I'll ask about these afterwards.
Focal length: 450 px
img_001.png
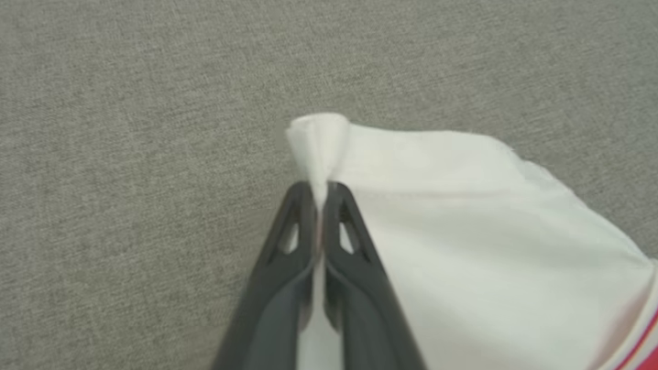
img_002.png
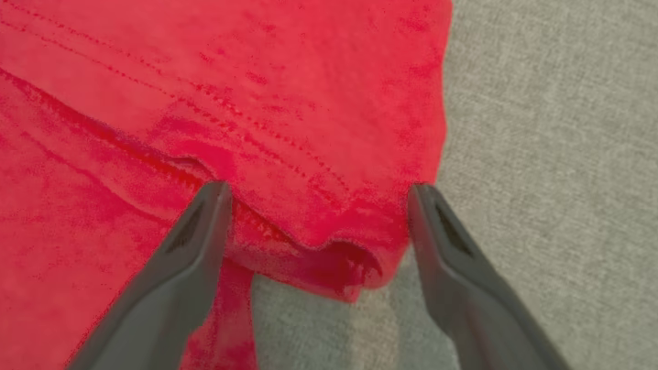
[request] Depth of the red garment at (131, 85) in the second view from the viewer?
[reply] 4.1 inches
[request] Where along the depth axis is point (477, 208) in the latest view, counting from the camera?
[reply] 5.0 inches
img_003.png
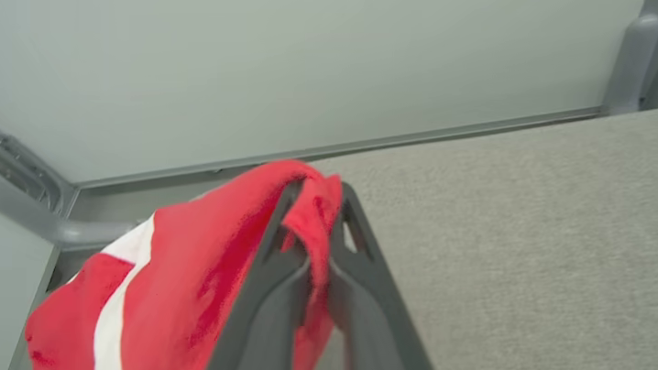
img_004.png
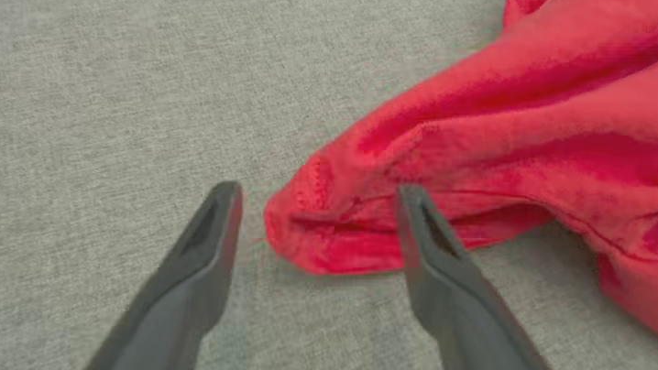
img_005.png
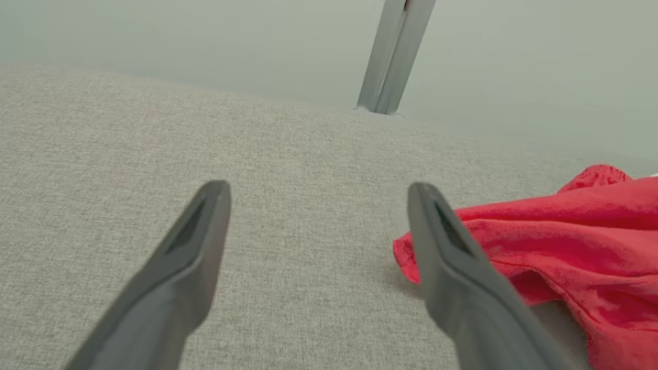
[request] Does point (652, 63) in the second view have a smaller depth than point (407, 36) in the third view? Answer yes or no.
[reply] yes
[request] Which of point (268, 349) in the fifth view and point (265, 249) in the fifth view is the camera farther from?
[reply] point (265, 249) in the fifth view
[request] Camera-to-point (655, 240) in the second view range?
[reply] 5.0 inches
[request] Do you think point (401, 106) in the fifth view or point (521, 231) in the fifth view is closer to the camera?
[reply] point (521, 231) in the fifth view
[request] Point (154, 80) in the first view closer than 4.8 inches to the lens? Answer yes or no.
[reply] no
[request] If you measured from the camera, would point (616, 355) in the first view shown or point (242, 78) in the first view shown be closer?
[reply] point (616, 355) in the first view shown
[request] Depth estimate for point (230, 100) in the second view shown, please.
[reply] 4.0 inches
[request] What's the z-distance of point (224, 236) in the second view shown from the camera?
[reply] 3.7 inches
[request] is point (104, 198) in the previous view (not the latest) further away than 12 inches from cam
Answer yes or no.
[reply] no
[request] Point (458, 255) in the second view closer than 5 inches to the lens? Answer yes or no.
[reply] yes
